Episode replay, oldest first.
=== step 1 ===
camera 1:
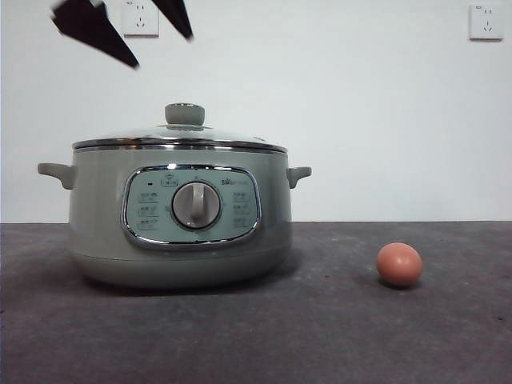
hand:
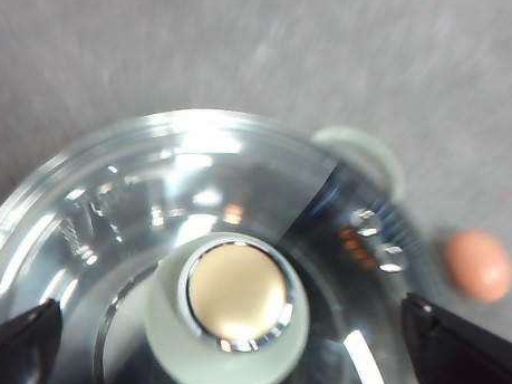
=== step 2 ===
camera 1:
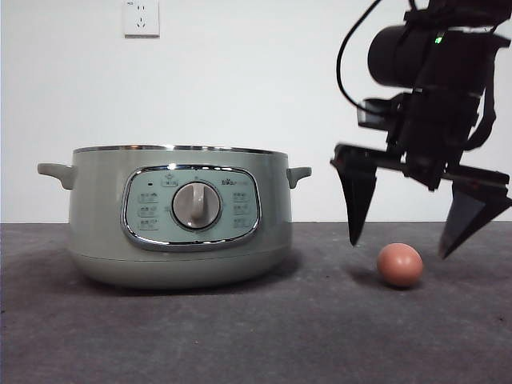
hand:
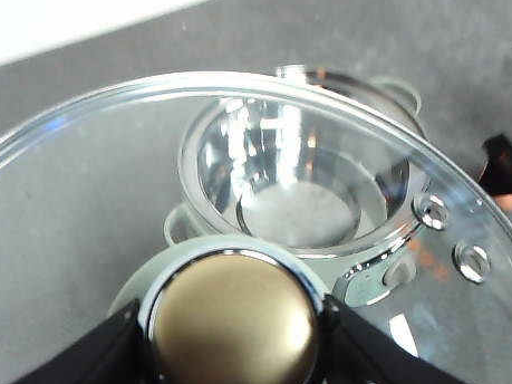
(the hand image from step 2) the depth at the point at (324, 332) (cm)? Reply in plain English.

The range from the camera to the point at (324, 332) is 11.6 centimeters.

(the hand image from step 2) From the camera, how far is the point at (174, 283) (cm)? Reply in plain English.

The range from the camera to the point at (174, 283) is 11.2 centimeters.

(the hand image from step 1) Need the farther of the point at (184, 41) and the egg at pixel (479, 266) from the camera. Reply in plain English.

Out of the point at (184, 41) and the egg at pixel (479, 266), the one further from the camera is the point at (184, 41).

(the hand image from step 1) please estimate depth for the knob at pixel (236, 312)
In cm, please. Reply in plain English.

The knob at pixel (236, 312) has a depth from the camera of 19.1 centimeters.

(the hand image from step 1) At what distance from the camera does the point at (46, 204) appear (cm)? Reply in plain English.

The distance from the camera to the point at (46, 204) comes out to 25.7 centimeters.

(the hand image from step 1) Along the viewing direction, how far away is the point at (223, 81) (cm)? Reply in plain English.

Relative to the camera, the point at (223, 81) sits at a depth of 48.2 centimeters.

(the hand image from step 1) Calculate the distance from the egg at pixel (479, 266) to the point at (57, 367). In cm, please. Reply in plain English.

Measured in 3D, the distance from the egg at pixel (479, 266) to the point at (57, 367) is 31.4 centimeters.

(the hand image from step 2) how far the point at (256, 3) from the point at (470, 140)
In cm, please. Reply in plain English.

The segment joining the point at (256, 3) and the point at (470, 140) has a length of 41.7 centimeters.

